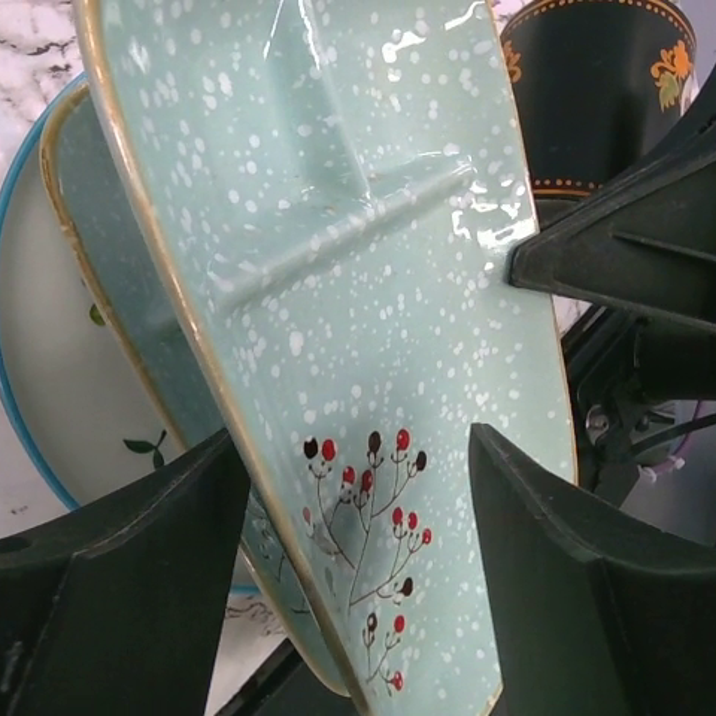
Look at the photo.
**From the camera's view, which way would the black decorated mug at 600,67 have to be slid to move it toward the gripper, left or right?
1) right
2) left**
2

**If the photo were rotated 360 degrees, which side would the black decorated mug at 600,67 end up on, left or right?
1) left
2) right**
2

